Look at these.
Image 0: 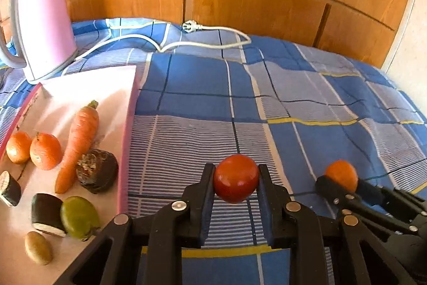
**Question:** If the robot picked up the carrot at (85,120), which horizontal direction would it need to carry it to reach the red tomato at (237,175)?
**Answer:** right

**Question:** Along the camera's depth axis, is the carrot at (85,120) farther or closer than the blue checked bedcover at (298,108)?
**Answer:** closer

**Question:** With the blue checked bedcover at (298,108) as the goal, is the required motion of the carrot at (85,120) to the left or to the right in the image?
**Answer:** right

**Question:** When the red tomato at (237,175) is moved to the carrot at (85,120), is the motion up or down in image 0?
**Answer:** up

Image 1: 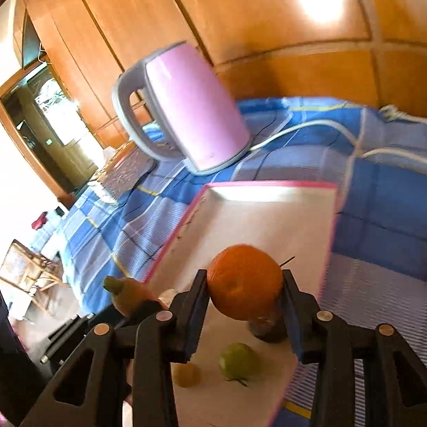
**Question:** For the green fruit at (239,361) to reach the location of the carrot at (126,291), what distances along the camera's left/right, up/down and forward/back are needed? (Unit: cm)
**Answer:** left by 7.8 cm / up by 5.8 cm / back by 1.1 cm

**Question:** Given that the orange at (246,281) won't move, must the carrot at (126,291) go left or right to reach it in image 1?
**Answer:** right

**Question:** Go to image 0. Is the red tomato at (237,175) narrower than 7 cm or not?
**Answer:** yes

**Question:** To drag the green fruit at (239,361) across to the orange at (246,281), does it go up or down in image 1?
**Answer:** up

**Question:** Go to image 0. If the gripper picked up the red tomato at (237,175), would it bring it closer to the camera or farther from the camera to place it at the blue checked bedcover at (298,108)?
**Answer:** farther

